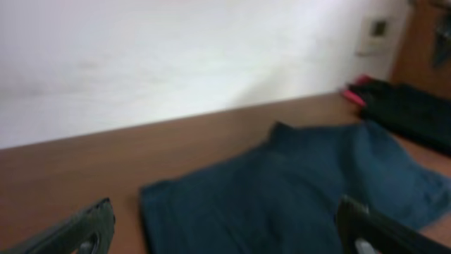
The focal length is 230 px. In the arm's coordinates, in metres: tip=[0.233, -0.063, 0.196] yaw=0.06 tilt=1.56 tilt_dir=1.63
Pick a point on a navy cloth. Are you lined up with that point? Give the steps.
Navy cloth: at (252, 205)
Where the gripper would land if lowered vertically: below the image
Gap right in the image: about 0.042 m
Gap up in the image: about 0.196 m
Image right, in the arm's axes = (cos(yaw), sin(yaw)) = (cos(0.06), sin(0.06)) = (0.998, 0.060)
Image up, in the arm's axes = (-sin(yaw), cos(yaw)) = (-0.060, 0.998)
Move = gap right * image right + gap up * image up = 0.042 * (0.998, 0.060) + 0.196 * (-0.060, 0.998) = (0.030, 0.198) m
Target = tip + move = (0.233, -0.063) + (0.030, 0.198) = (0.263, 0.135) m
Length of the move = sqrt(0.030^2 + 0.198^2) = 0.200 m
Lined up (within 0.02 m)? 0.200 >= 0.02, so no
